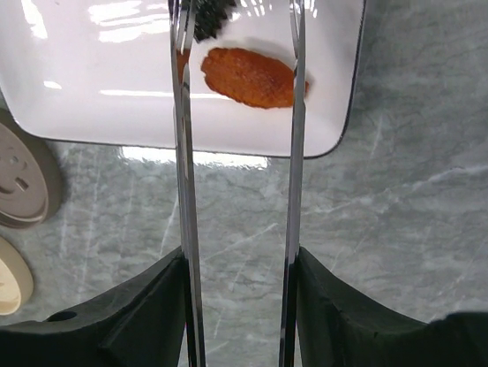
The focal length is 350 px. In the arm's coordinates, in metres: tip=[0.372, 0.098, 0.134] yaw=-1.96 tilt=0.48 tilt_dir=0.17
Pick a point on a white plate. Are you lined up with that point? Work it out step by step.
White plate: pixel (83, 65)
Going straight down, the gripper lands at: (292, 163)
Gap right in the picture ≈ -0.151 m
Gap up in the picture ≈ 0.065 m
Picture right, in the arm's axes = (cos(yaw), sin(yaw)) = (cos(-1.96), sin(-1.96)) = (-0.379, -0.925)
Picture up, in the arm's axes = (-sin(yaw), cos(yaw)) = (0.925, -0.379)
Move = gap right * picture right + gap up * picture up = -0.151 * (-0.379, -0.925) + 0.065 * (0.925, -0.379) = (0.117, 0.115) m
Target = tip + move = (0.372, 0.098) + (0.117, 0.115) = (0.489, 0.213) m
Distance to move = sqrt(0.117^2 + 0.115^2) = 0.164 m
Lined up (within 0.02 m)? 0.164 >= 0.02, so no
